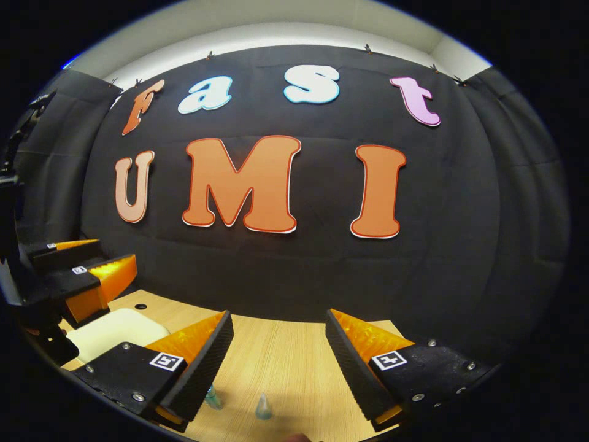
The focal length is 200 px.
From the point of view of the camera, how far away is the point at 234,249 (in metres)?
0.54

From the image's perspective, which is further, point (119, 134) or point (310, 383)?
point (119, 134)

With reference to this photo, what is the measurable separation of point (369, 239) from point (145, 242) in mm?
725

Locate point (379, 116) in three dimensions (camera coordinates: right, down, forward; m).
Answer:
(0.251, -0.343, 0.477)

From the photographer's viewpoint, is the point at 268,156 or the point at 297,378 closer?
the point at 297,378

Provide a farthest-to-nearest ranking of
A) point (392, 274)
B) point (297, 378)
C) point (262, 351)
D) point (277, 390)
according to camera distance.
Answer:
point (392, 274)
point (262, 351)
point (297, 378)
point (277, 390)

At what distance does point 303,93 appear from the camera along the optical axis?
1.571 feet

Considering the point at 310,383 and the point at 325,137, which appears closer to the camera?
the point at 310,383

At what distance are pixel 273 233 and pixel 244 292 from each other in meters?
0.23

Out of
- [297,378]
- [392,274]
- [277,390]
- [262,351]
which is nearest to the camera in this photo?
[277,390]

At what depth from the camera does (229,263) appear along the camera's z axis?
55.2 centimetres

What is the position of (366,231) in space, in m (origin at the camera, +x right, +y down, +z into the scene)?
(0.196, 0.029, 0.524)

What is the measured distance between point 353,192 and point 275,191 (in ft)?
0.66

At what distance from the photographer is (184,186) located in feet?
1.74

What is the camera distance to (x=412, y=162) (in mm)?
491

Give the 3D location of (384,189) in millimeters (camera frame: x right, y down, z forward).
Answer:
(245, -101, 505)

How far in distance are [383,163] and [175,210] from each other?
61.7 cm

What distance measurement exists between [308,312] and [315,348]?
139 mm

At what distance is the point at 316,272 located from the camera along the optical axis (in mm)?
547

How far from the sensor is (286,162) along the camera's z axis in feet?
1.65

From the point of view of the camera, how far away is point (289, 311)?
571mm

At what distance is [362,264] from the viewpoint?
0.54 meters

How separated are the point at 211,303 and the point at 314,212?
47.1 centimetres
